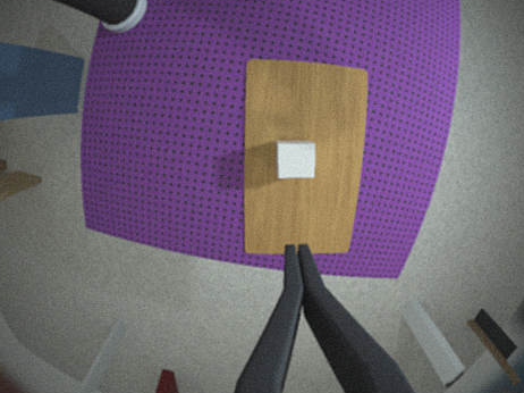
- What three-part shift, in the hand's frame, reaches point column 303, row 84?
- right by 1.7 in / up by 3.9 in / forward by 12.0 in
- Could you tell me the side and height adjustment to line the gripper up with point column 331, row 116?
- right by 3.6 in / up by 2.0 in
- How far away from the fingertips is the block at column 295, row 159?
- 9.9 in
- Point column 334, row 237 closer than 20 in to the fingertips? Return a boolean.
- true
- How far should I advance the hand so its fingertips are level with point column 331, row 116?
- 11.9 in
